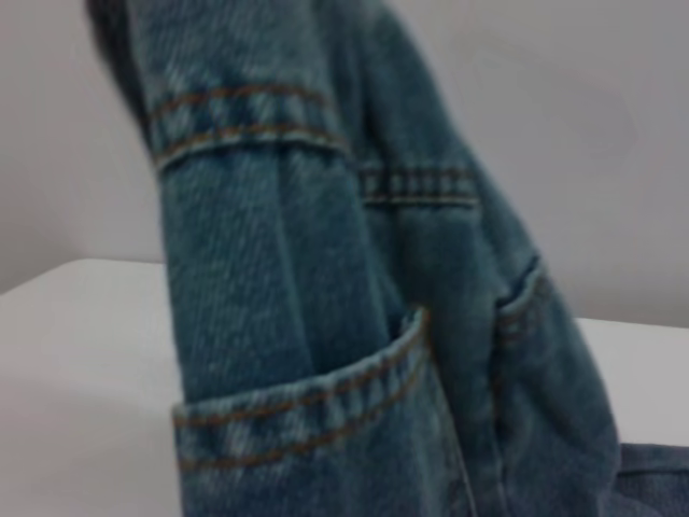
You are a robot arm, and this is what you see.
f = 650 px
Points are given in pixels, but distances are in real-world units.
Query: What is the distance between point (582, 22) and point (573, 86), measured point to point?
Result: 3.2 cm
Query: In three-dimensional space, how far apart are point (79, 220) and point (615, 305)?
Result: 42.2 cm
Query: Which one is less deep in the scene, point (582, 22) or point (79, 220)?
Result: Point (582, 22)
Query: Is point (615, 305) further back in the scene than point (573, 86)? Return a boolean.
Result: True
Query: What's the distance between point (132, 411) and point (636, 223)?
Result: 29.3 cm
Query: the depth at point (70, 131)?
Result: 49.6 cm
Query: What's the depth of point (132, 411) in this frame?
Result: 35.7 cm
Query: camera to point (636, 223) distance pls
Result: 35.9 cm
